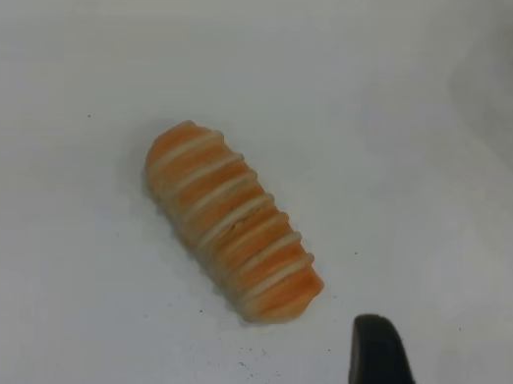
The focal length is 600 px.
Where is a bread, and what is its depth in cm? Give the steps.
Position in the image: (223, 214)
Opposite edges: (164, 132), (299, 316)
Size in pixels = sqrt((299 - 164)^2 + (316 - 132)^2) = 228 px
Actual size: about 11.9 cm
Distance = focal length * actual size / size in pixels = 600 * 11.9 / 228 = 31.3 cm
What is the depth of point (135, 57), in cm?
36.6
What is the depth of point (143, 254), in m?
0.331
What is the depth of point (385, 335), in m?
0.116
